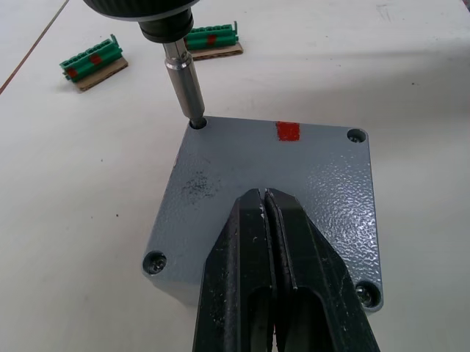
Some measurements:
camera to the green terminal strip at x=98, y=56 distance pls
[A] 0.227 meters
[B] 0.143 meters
A

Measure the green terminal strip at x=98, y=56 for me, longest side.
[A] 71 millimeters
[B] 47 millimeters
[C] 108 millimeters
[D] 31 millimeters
B

